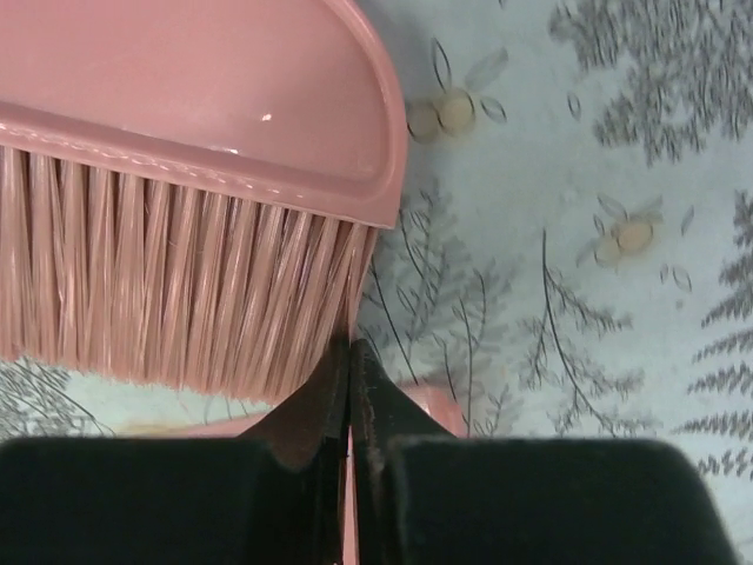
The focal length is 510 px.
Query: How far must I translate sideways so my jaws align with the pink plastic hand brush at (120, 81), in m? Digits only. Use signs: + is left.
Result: +0.051
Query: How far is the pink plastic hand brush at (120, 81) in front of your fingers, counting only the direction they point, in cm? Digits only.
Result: 2.6
